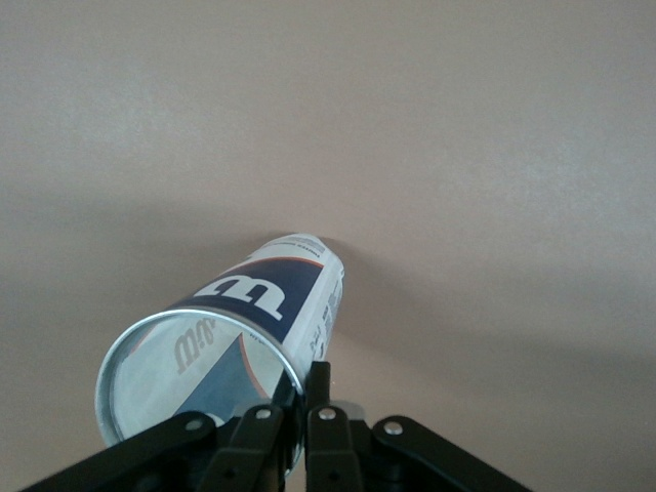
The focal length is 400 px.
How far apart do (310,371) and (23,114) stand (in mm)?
359

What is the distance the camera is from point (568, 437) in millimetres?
353

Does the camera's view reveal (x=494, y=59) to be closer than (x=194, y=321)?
No

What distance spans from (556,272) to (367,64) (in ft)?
0.77

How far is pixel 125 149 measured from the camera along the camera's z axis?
1.114ft

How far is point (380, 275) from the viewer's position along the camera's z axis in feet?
1.12

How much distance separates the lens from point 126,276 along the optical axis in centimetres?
35.4

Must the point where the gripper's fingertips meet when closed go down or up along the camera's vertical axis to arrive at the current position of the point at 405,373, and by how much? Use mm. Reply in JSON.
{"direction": "down", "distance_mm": 47}

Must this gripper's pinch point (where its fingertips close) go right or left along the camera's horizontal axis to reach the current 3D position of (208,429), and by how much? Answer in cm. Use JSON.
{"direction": "left", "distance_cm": 2.4}

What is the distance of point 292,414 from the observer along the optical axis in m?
0.13

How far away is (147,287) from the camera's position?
1.164 ft

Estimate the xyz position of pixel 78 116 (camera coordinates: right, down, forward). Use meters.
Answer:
(-0.217, -0.115, 0.338)

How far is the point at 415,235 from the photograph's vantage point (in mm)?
337

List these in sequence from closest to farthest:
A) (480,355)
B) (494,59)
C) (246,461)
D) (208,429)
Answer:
1. (246,461)
2. (208,429)
3. (494,59)
4. (480,355)

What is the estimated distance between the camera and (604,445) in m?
0.35

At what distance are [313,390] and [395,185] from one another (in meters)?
0.23

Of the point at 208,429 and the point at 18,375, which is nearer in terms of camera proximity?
the point at 208,429

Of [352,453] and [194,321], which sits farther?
[194,321]

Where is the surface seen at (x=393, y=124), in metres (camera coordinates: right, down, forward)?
(0.051, -0.103, 0.326)

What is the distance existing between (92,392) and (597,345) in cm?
45.9

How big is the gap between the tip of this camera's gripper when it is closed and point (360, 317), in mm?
188

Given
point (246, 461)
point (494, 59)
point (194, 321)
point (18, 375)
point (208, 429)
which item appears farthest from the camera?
point (18, 375)

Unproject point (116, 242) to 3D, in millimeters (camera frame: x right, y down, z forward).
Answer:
(-191, -7, 351)

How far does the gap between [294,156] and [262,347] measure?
17.4cm

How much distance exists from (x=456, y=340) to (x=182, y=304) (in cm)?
26.6

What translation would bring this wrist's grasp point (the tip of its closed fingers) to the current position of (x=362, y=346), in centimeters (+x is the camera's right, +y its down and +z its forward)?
(3.8, 2.3, 18.8)

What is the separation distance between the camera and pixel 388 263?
34.1cm
